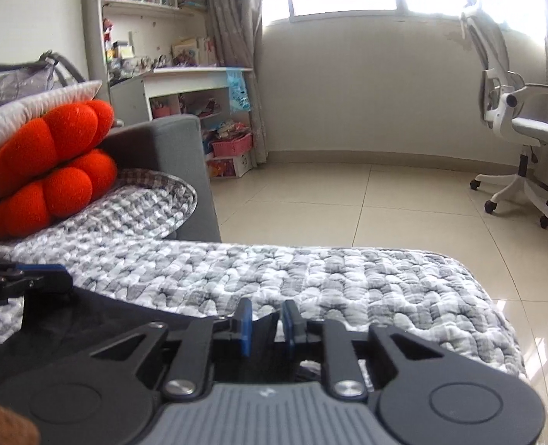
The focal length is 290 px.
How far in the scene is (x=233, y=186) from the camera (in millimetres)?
1835

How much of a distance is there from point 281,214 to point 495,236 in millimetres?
1016

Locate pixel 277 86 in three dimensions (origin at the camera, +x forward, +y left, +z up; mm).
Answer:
(1954, -32, 1005)

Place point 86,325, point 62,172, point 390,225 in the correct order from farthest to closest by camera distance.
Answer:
point 390,225 > point 62,172 > point 86,325

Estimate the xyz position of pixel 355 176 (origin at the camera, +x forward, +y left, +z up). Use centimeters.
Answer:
(176.2, -51.4, 29.6)

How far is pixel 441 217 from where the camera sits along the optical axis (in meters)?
1.168

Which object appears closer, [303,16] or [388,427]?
[388,427]

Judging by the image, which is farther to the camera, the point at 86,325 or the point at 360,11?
the point at 360,11

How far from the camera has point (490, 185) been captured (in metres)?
1.378

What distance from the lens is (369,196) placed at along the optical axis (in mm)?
1452

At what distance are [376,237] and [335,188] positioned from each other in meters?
0.588

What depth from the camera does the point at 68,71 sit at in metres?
0.591

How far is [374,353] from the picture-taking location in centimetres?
7.5

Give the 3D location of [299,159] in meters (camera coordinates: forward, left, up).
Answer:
(2.133, -0.190, 0.478)

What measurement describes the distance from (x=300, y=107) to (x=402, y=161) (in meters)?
0.823

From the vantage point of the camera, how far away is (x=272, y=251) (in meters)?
0.289

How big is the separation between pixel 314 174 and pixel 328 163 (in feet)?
0.830

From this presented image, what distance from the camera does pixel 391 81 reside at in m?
1.661

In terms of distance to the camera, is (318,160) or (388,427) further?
(318,160)

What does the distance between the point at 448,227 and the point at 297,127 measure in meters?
1.333

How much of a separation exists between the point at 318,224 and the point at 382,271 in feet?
3.385

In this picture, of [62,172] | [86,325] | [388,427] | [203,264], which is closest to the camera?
[388,427]

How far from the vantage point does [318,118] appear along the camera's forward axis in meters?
1.961
